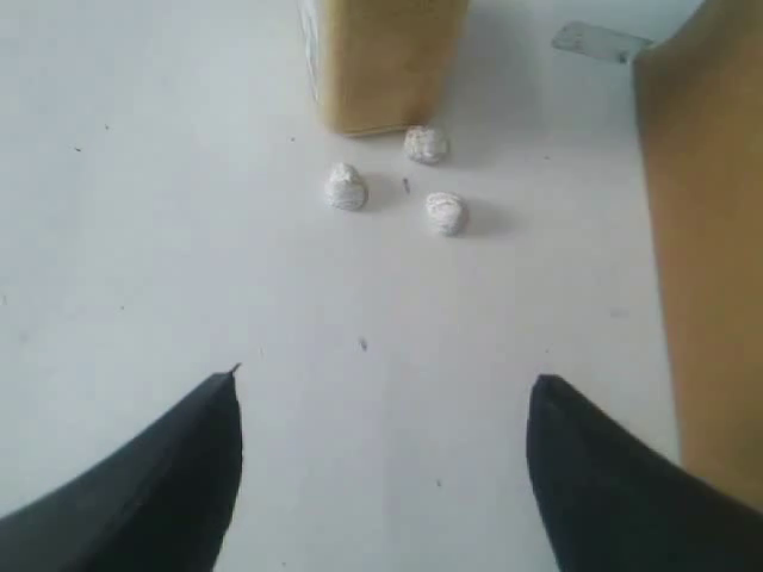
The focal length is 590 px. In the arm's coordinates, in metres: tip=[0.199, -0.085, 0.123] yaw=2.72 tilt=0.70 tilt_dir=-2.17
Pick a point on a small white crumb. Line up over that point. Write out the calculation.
Small white crumb: at (425, 145)
Where the gripper would land: (341, 435)
Gap right in the picture ≈ 0.034 m
Gap up in the picture ≈ 0.123 m
Picture right, in the arm's axes = (cos(yaw), sin(yaw)) = (cos(2.72), sin(2.72)) = (-0.912, 0.409)
Picture up, in the arm's axes = (-sin(yaw), cos(yaw)) = (-0.409, -0.912)
Move = gap right × picture right + gap up × picture up = 0.034 × (-0.912, 0.409) + 0.123 × (-0.409, -0.912) = (-0.081, -0.098) m
New position = tip + move = (0.199, -0.085) + (-0.081, -0.098) = (0.118, -0.183) m
Distance to move = √((-0.081)² + (-0.098)²) = 0.127 m
Already lined up (within 0.02 m)? 0.127 ≥ 0.02, so no
